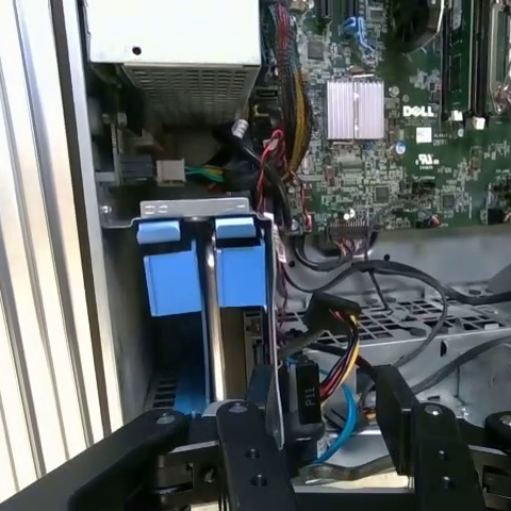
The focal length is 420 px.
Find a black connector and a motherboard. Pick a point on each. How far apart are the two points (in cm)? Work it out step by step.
Black connector: at (319, 316), depth ≈ 19.4 cm
Motherboard: at (449, 121), depth ≈ 33.6 cm
Gap across the image ≈ 17.8 cm
Depth gap = 33.6 − 19.4 = 14.2 cm
Distance = √(gap across the image² + depth gap²) = √(17.8² + 14.2²) = 22.8 cm
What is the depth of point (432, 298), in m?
0.364
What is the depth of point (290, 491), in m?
0.074
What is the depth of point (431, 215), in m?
0.328
